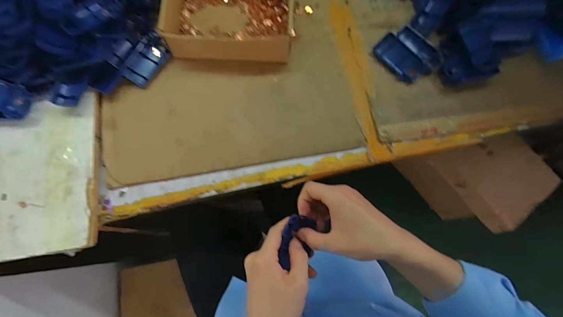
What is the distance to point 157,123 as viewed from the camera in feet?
1.640

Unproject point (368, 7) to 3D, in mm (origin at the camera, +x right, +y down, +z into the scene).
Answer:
(161, -280, 538)

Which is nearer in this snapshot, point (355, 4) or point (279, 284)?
point (279, 284)

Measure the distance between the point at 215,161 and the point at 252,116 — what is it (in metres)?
0.099

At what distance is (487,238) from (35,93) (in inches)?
53.74

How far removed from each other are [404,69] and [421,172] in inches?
31.98

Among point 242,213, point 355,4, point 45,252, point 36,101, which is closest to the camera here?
point 45,252

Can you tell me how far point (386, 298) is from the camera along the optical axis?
488 millimetres

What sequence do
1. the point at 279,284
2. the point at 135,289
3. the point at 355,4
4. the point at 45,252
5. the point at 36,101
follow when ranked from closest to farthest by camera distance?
1. the point at 279,284
2. the point at 45,252
3. the point at 36,101
4. the point at 355,4
5. the point at 135,289

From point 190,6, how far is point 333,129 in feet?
1.140

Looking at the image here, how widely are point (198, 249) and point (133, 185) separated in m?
0.235

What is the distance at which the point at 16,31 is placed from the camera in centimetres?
41.1

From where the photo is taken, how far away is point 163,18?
0.458 m

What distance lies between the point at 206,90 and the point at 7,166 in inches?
12.85

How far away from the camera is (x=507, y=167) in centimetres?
86.6

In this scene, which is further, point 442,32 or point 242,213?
point 242,213

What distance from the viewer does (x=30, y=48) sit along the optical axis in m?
0.425

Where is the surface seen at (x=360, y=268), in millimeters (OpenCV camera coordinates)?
(136, 189, 500)

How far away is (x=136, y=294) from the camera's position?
782mm

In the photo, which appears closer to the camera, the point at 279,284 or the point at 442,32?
the point at 279,284

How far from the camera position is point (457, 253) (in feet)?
4.164

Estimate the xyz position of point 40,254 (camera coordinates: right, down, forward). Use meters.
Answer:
(-0.347, 0.138, 0.418)

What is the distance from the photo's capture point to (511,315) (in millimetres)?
332
